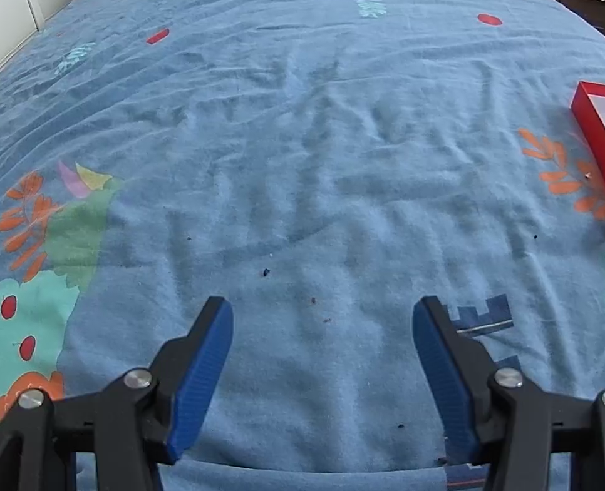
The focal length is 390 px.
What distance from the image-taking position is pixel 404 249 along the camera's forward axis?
0.27m

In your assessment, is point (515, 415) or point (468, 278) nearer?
point (515, 415)

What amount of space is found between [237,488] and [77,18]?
1017 millimetres

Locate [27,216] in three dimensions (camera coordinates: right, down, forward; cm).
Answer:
(-28.7, -2.1, 32.6)

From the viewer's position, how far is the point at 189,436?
7.6cm

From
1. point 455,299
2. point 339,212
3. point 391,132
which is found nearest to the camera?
point 455,299

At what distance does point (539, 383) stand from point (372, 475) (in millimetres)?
119

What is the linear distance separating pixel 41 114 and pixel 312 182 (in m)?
0.42

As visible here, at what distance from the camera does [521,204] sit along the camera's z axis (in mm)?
272

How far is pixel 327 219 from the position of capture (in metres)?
0.29

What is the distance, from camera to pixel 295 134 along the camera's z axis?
0.34 metres

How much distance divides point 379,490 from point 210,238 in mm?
213

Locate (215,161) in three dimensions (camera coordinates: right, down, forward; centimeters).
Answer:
(-8.0, -7.6, 33.8)

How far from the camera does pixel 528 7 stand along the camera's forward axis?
0.55 metres

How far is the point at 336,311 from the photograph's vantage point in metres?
0.25

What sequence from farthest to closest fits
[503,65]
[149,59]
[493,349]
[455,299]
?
[149,59] > [503,65] > [455,299] > [493,349]

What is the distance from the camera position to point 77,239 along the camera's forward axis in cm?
30.2

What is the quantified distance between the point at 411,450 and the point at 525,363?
91mm

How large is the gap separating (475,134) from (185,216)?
26.9cm

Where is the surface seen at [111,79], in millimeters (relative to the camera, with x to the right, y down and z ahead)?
(-267, -220, 446)

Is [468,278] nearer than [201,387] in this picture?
No

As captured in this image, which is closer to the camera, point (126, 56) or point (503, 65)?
point (503, 65)

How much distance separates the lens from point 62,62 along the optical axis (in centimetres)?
53.6
